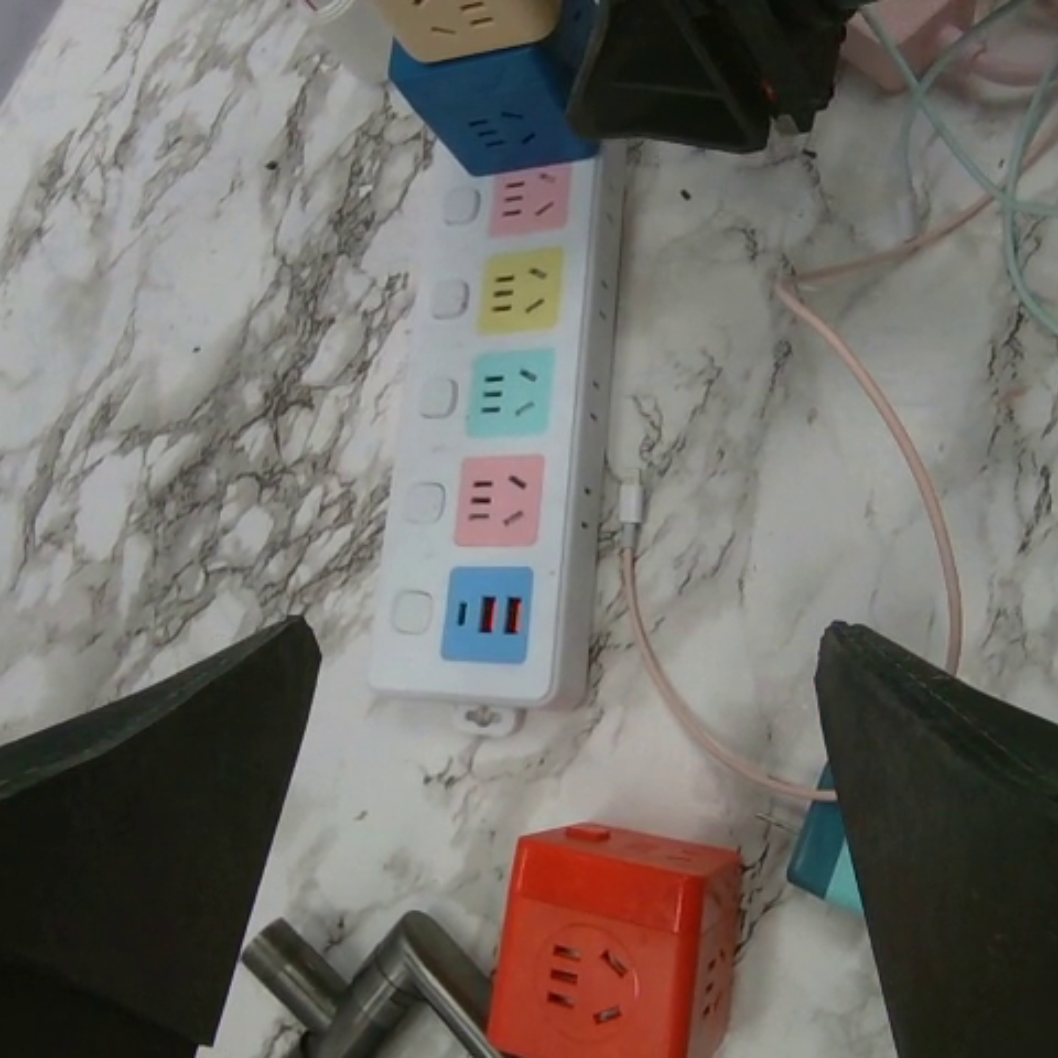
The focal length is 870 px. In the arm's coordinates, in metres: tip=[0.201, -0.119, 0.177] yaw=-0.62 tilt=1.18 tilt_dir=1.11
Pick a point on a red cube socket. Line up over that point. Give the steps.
Red cube socket: at (622, 915)
Spot straight below the gripper: (756, 714)
Error right in the image ~ -0.030 m
Error up in the image ~ -0.058 m
Image right, in the arm's axes = (cos(yaw), sin(yaw)) = (cos(-0.62), sin(-0.62)) = (0.814, -0.581)
Image up, in the arm's axes = (-sin(yaw), cos(yaw)) = (0.581, 0.814)
Move = error right * image right + error up * image up = -0.030 * (0.814, -0.581) + (-0.058) * (0.581, 0.814) = (-0.058, -0.030) m
New position = tip + move = (0.201, -0.119) + (-0.058, -0.030) = (0.143, -0.149) m
Length of the move = sqrt((-0.058)**2 + (-0.030)**2) = 0.065 m
Lined up already (within 0.02 m)? 0.065 >= 0.02, so no
